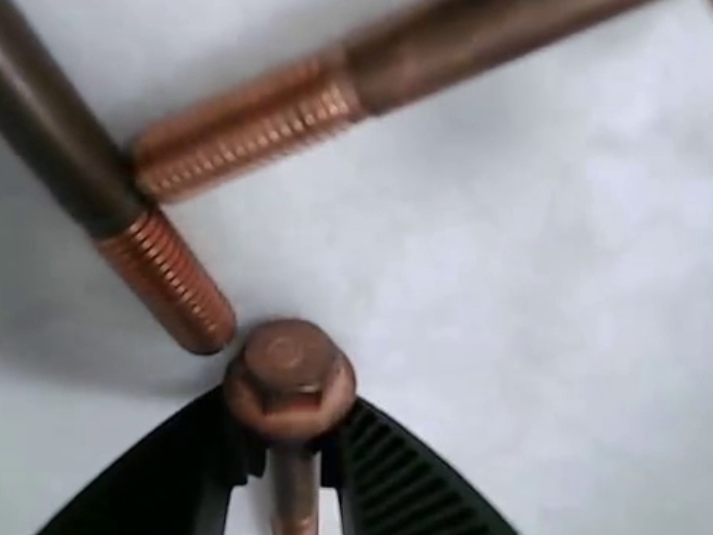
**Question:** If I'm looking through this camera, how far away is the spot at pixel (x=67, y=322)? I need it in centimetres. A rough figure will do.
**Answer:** 11 centimetres

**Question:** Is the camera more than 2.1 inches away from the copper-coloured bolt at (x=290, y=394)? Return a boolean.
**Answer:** True

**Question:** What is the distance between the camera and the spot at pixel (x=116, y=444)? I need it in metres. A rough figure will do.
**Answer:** 0.13 metres

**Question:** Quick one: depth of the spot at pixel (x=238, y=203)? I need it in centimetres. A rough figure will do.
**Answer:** 10 centimetres

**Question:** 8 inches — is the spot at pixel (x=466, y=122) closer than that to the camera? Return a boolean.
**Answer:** True

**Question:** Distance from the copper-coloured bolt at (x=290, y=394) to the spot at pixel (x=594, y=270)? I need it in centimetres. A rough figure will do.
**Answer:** 5 centimetres

